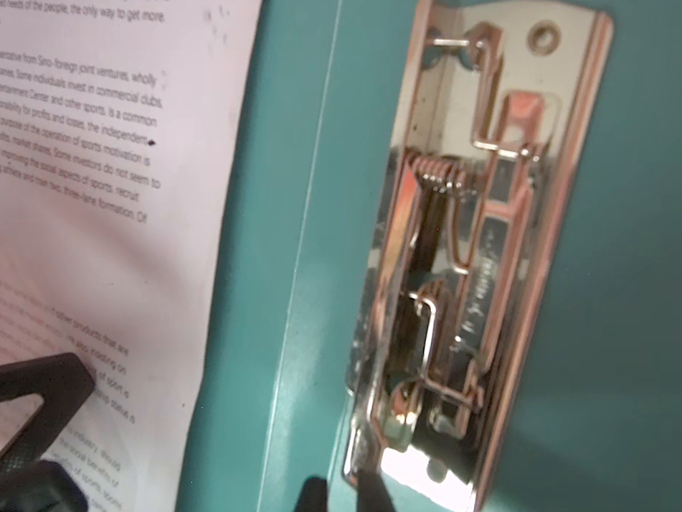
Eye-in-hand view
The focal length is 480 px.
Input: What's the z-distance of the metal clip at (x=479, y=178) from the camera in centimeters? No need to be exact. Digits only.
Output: 10
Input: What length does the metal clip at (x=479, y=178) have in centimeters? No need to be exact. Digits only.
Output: 10
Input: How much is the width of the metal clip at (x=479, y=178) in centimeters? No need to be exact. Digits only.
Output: 4
